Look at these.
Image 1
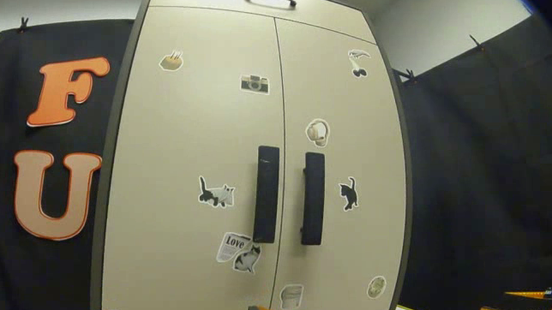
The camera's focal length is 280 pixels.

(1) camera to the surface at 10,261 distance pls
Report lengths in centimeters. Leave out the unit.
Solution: 52.5
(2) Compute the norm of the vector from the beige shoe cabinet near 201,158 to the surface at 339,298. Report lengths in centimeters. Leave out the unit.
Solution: 35.0
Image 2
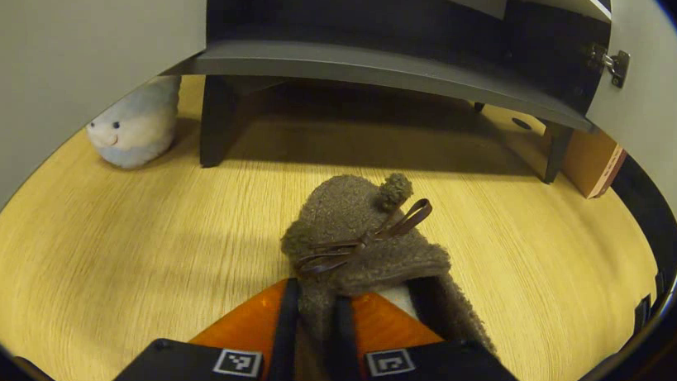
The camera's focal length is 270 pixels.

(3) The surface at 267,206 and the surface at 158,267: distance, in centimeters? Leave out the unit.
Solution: 11.9
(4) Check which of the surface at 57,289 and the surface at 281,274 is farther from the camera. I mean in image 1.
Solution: surface at 57,289
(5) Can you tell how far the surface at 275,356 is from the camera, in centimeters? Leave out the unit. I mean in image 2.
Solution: 7.0
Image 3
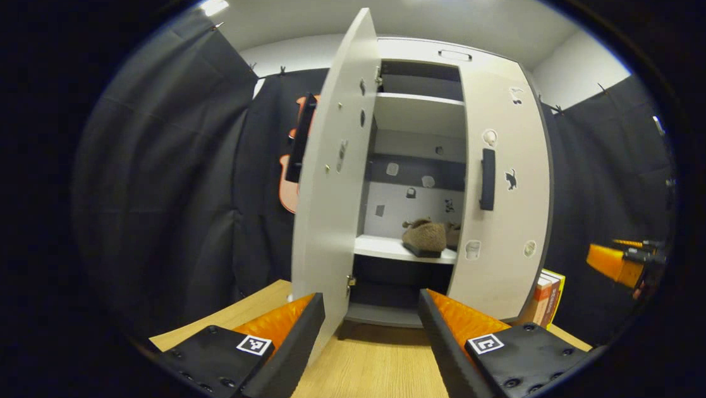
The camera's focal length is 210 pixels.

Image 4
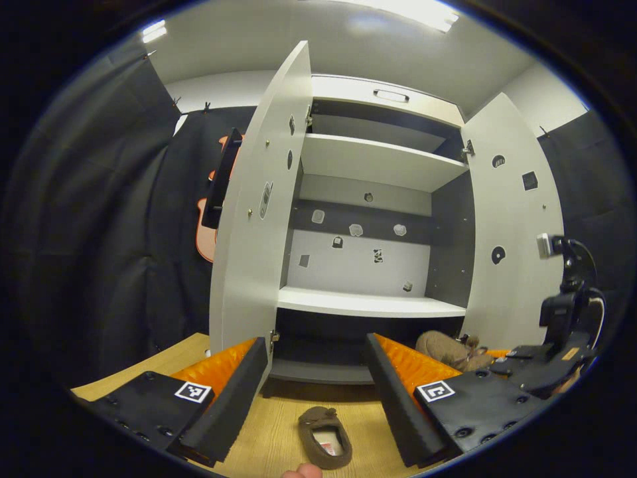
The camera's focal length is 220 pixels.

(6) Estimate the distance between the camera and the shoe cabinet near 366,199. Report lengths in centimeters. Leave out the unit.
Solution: 62.7
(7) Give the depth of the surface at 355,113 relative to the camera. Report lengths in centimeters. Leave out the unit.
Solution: 55.2
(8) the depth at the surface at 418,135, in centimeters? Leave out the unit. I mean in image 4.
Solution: 59.3
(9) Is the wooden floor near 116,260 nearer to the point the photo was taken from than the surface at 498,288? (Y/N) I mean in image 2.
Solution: Y
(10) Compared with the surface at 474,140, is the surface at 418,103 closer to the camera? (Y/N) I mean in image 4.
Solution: N
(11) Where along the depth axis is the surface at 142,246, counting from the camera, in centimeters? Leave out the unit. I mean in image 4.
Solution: 70.2
